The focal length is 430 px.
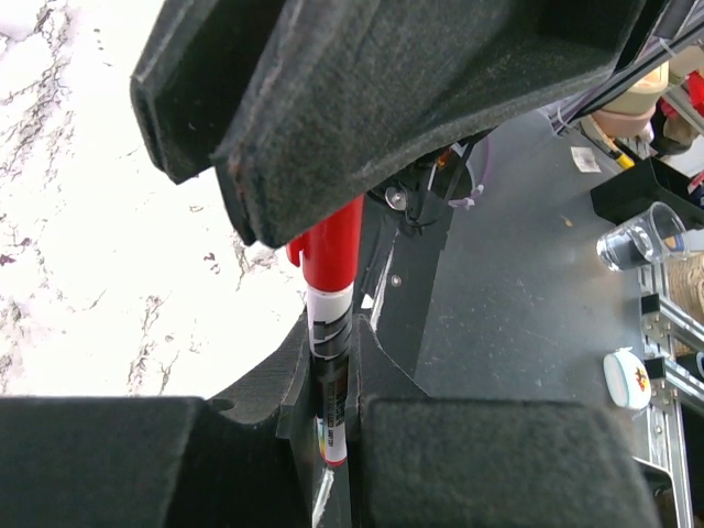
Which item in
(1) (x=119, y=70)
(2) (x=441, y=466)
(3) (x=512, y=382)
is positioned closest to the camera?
(2) (x=441, y=466)

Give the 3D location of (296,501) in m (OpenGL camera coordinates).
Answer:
(-0.010, -0.038, -0.070)

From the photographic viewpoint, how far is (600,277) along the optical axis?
25.59 inches

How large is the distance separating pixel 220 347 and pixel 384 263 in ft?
0.62

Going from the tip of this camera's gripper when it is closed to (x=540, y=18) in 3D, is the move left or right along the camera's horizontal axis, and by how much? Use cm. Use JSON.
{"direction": "right", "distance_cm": 4.1}

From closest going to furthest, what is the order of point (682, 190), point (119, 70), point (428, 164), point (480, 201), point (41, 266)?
point (41, 266) < point (119, 70) < point (428, 164) < point (480, 201) < point (682, 190)

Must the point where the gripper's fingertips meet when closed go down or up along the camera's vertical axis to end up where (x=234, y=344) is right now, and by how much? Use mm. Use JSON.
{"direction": "down", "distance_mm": 42}

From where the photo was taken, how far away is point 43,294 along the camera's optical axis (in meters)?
0.29

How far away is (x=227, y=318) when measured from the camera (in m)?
0.35

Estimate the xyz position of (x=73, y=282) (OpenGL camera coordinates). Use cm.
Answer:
(-20.2, -0.9, -30.5)

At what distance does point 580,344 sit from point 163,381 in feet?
1.68

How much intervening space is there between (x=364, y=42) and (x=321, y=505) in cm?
34.8

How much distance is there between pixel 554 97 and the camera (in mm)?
77

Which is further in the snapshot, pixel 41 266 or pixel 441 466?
pixel 41 266

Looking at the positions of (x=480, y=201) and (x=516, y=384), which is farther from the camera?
(x=480, y=201)

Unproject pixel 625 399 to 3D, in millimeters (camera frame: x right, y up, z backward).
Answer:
(347, -168, -549)

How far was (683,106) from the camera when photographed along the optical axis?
112.6 cm

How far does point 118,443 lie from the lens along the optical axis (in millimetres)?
32

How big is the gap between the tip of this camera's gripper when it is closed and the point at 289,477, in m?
0.09

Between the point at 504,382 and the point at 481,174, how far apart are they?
0.910 feet

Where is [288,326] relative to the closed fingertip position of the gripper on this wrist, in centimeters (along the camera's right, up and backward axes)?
(-5.2, -3.1, -22.7)

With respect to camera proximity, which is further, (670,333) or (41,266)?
(670,333)

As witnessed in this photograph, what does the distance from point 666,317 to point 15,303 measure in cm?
81.9

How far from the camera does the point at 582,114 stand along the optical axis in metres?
0.72

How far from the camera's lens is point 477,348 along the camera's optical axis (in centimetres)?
47.7

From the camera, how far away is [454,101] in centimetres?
6.7

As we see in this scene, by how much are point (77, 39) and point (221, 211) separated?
192 millimetres
